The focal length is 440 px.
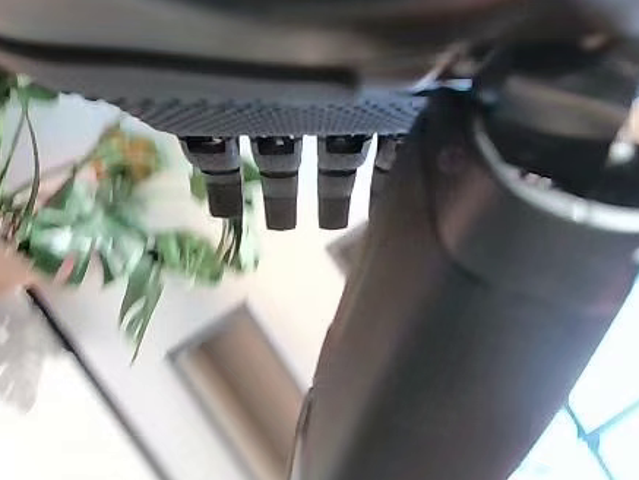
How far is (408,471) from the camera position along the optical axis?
0.07m

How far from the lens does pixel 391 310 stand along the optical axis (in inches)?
2.48

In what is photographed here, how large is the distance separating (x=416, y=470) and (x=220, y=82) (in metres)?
0.07

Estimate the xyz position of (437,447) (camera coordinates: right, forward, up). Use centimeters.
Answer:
(1.8, 6.7, -3.1)

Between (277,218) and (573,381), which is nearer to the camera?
(573,381)

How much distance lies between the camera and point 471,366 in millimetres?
60

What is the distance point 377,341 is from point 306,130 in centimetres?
5.1

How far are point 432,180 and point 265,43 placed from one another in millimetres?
27

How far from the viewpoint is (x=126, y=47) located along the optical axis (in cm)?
5.5

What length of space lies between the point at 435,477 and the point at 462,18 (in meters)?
0.07

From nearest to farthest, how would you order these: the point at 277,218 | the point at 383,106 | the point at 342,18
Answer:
the point at 342,18 → the point at 383,106 → the point at 277,218

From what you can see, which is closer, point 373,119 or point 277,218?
point 373,119

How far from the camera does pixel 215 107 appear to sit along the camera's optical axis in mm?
81

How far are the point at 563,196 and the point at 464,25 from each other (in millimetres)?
23

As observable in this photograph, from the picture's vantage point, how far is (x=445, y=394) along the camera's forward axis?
2.48 inches

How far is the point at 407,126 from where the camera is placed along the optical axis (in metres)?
0.09

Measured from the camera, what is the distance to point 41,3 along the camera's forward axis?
0.05 m

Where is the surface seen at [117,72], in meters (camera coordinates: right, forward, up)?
(-0.027, 0.059, 0.022)

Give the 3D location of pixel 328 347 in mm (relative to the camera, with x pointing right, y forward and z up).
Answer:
(2, 81, -20)

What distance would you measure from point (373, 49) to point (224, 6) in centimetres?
1.8

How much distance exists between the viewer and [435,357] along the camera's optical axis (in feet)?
0.20

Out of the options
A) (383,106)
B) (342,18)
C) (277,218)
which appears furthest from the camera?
(277,218)

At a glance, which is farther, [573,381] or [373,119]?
[373,119]
